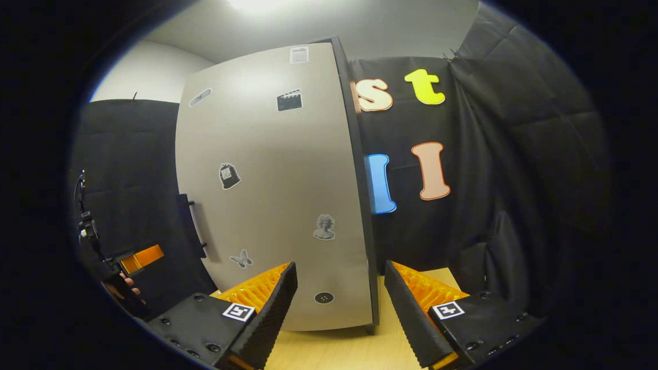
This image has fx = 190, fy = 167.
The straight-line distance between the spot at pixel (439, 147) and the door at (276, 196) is 31.2 inches.
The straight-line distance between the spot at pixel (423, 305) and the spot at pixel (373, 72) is 41.8 inches.
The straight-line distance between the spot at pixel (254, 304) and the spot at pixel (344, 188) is 9.1 inches.
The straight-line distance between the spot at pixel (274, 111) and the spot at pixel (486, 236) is 39.7 inches.
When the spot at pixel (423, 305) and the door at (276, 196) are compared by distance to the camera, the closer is the spot at pixel (423, 305).
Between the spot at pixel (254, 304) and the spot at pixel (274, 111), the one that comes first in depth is the spot at pixel (254, 304).
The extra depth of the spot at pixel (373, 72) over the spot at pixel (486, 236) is 7.2 inches.
